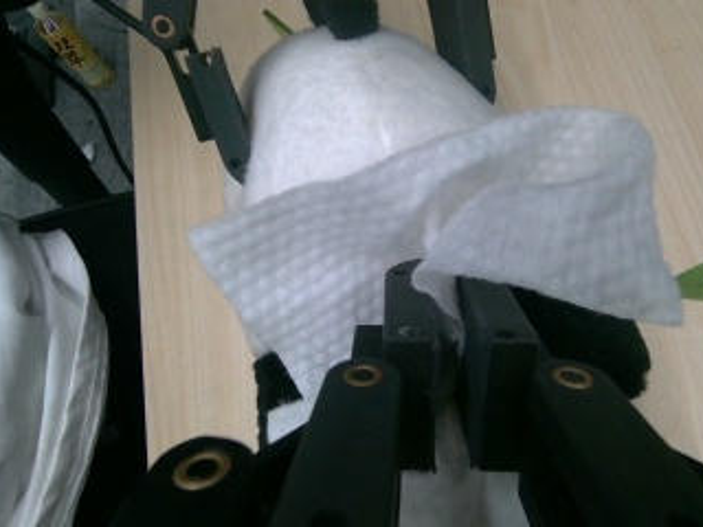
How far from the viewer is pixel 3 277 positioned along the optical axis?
321 mm

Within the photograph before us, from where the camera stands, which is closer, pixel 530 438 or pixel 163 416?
pixel 530 438

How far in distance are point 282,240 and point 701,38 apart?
30.8cm

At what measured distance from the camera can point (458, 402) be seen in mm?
88

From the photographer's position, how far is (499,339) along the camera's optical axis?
0.241 feet

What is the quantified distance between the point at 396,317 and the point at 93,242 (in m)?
0.39

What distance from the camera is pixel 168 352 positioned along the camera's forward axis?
0.835 feet

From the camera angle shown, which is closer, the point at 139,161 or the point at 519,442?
the point at 519,442

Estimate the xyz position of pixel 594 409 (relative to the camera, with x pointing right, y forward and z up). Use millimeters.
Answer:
(32, 60, -19)

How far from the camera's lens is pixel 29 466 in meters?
0.29

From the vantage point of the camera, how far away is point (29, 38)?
47.41 inches

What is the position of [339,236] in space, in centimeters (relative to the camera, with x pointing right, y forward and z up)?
(-0.2, 10.6, 0.6)

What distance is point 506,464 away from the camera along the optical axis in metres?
0.07

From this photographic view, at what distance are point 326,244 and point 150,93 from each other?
0.842ft

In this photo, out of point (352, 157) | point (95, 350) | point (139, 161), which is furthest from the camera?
point (95, 350)

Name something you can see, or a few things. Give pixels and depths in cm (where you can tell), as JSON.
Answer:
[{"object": "plush", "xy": [343, 99]}, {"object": "white wet wipe", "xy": [475, 207], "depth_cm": 9.6}]

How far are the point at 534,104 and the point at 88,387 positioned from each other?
32.9 cm

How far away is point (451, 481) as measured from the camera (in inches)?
3.40
